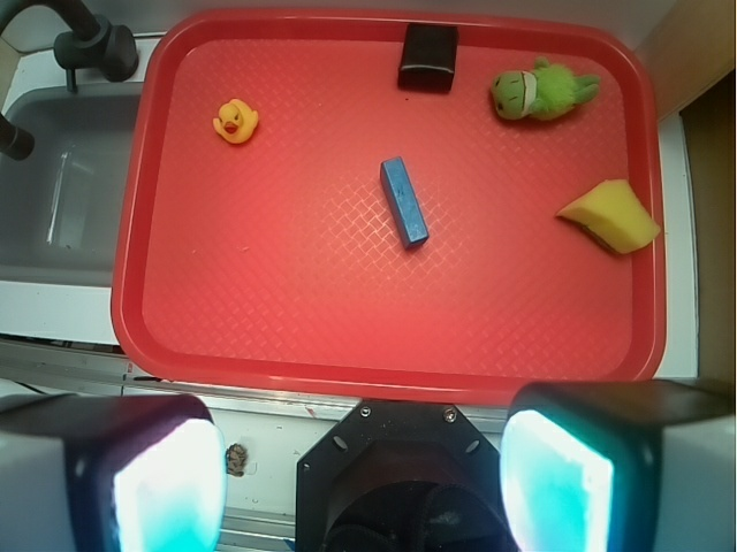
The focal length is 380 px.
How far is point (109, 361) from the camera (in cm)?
31.2
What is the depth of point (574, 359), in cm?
29.5
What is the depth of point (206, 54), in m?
0.33
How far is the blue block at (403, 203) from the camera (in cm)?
28.3
